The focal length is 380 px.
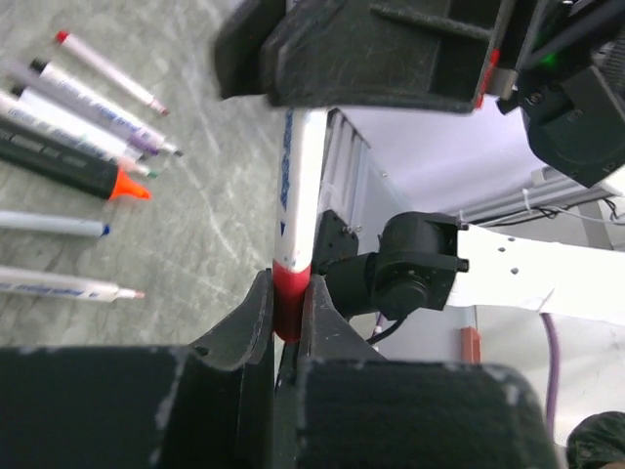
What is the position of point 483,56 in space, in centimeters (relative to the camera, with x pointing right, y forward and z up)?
(5.2, 11.3, 5.4)

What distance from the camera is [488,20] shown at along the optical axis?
0.362ft

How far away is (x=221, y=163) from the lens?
0.359 metres

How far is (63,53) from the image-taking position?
267 millimetres

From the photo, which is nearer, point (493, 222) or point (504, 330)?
point (493, 222)

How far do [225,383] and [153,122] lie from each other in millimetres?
313

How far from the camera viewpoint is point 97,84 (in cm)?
28.1

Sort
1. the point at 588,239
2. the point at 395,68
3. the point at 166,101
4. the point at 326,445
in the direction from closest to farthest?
the point at 326,445, the point at 395,68, the point at 166,101, the point at 588,239

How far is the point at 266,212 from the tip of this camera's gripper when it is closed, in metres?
0.249

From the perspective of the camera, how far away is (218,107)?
37.7 cm

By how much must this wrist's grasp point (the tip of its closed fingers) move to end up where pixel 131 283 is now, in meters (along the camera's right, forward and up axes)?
(-0.117, 0.111, -0.014)

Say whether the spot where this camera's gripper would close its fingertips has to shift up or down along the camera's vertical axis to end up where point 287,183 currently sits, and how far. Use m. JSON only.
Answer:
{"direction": "up", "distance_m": 0.032}

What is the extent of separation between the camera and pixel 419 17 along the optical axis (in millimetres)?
102

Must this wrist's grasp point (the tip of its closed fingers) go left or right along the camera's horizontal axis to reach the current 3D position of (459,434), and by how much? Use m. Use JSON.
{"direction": "right", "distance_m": 0.018}

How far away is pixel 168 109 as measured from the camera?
0.327 m

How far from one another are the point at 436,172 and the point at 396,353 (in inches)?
12.29

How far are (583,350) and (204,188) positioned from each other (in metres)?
1.285

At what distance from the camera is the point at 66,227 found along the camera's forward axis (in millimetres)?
234

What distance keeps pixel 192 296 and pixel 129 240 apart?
0.063 metres

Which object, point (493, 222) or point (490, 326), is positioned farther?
point (490, 326)

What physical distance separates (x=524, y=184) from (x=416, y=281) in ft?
1.439

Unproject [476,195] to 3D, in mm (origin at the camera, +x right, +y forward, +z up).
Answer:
(294, 680, 73)

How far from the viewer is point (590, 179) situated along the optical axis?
0.728 feet

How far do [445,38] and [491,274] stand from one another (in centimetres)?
24.5

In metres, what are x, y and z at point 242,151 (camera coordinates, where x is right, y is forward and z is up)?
(-0.070, 0.388, 0.086)

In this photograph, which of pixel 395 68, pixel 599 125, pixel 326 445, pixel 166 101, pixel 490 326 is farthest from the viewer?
pixel 490 326
